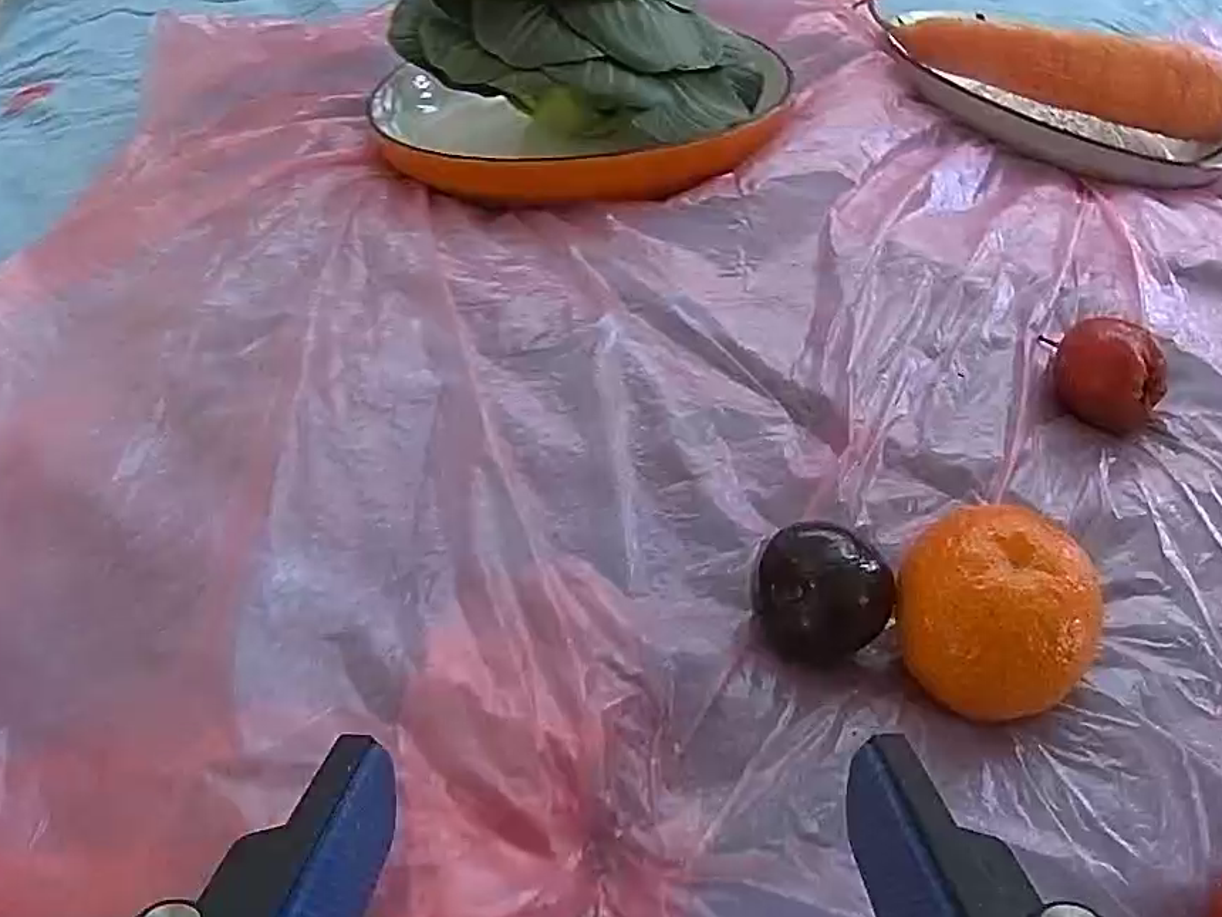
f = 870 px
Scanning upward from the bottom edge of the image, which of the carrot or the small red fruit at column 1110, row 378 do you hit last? the carrot
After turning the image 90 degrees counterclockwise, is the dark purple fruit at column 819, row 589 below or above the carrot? below
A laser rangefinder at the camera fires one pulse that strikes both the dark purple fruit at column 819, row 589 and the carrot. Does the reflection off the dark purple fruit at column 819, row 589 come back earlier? yes
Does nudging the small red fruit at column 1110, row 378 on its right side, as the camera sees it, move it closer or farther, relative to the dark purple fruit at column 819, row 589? closer
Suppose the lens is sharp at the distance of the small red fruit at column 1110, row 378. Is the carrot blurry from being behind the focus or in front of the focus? behind the focus
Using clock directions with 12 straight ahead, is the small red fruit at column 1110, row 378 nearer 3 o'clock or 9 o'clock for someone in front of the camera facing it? 9 o'clock
